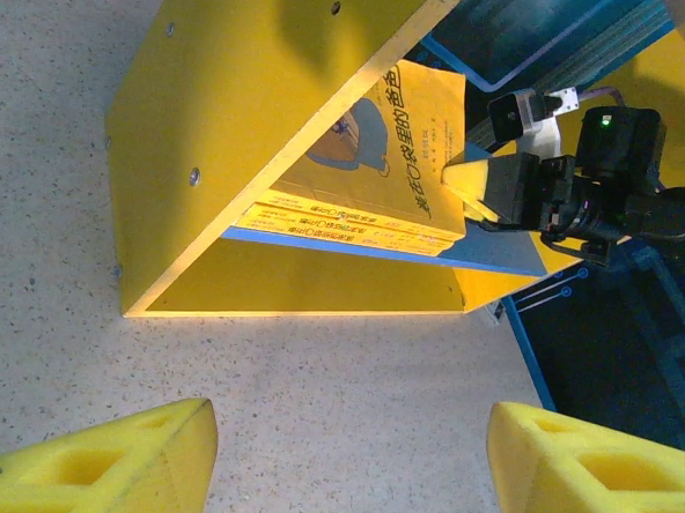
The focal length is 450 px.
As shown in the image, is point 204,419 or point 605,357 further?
point 605,357

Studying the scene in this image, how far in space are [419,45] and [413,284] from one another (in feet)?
1.293

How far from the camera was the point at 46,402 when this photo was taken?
0.940ft

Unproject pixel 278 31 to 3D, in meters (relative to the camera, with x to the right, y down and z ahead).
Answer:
(-0.032, -0.111, 0.223)

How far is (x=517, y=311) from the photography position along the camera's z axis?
2.775ft

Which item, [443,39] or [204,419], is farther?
[443,39]

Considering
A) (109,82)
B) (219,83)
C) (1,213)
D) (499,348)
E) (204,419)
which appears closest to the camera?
(204,419)

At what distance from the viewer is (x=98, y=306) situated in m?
0.336

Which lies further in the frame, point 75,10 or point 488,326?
point 488,326

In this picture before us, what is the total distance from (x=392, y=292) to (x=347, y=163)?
0.296m

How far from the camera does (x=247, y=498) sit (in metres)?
0.343

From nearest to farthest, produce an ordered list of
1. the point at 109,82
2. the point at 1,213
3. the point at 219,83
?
the point at 219,83, the point at 1,213, the point at 109,82

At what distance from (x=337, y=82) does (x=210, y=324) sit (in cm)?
26.8

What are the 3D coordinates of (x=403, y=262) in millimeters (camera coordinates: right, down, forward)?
(84, 9, 622)

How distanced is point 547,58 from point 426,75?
1.706 feet

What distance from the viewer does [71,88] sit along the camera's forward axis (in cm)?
40.6

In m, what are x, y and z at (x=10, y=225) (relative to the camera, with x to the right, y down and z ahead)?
(-0.237, -0.022, 0.320)

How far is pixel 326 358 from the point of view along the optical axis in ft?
1.521

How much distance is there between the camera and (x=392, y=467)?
1.494ft

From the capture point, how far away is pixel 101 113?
0.417 metres

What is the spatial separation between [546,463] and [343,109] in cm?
16.4

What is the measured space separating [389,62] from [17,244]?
293 millimetres

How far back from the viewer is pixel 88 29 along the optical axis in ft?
1.481
